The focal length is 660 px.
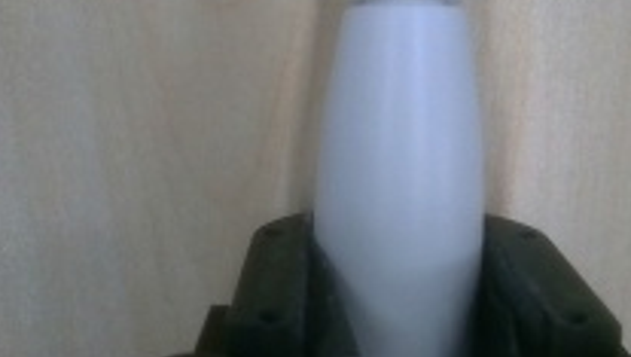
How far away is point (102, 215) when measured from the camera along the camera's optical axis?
10.6 cm

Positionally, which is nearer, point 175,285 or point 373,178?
point 373,178

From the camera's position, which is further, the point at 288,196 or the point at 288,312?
the point at 288,196

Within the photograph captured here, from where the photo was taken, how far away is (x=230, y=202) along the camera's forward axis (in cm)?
10.6

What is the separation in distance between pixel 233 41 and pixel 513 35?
4.2 cm

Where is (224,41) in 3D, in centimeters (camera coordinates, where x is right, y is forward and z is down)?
(-1.4, 10.0, -2.0)

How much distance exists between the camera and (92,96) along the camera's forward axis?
0.10 meters

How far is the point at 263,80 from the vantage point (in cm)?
10.2

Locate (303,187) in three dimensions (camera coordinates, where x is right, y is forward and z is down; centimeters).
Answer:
(-0.2, 9.5, 0.1)

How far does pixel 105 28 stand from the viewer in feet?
0.33

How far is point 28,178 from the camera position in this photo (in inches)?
4.13

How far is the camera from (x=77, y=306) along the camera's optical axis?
4.31 inches

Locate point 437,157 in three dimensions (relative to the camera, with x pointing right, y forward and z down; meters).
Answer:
(0.015, 0.081, -0.003)

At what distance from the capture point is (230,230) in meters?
0.11

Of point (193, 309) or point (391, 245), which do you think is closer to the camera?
point (391, 245)

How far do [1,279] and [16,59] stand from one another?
0.117 feet

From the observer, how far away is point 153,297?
10.9cm

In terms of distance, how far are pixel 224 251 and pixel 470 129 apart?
4.5 centimetres

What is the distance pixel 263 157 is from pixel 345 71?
0.03m

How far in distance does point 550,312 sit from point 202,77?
0.06 metres

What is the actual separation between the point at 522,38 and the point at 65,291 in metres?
0.08
